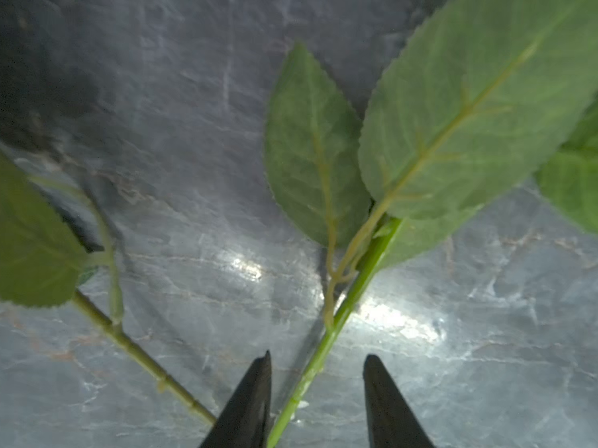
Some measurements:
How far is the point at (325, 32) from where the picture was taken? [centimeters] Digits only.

6.8

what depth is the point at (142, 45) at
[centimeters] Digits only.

7.1

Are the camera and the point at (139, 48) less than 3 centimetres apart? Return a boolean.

False

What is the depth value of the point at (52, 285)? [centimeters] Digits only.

7.7

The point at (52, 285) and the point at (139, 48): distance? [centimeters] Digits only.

6.4

